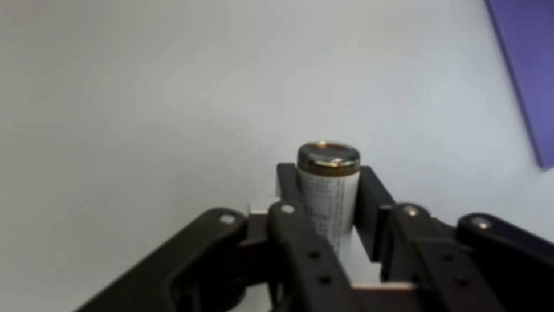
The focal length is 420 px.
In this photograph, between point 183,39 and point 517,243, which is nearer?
point 517,243

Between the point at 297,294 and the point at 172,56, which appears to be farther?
the point at 172,56

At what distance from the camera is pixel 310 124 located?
0.616 ft

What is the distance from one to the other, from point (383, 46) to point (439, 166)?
0.202 feet

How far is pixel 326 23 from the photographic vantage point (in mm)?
178

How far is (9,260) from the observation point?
189 mm

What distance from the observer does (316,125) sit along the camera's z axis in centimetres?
18.8

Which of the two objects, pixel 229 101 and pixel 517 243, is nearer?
pixel 517 243

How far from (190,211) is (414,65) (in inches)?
4.71

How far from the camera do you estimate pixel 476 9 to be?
183 mm

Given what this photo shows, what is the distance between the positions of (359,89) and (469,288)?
4.39 inches

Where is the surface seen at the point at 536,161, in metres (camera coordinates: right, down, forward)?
(0.120, 0.003, 0.202)

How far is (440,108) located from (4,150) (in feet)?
0.639

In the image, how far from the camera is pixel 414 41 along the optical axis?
0.183m

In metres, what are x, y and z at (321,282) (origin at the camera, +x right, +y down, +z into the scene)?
(0.009, 0.027, 0.090)

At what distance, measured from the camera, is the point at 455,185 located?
0.659ft

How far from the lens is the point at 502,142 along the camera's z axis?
0.198 metres
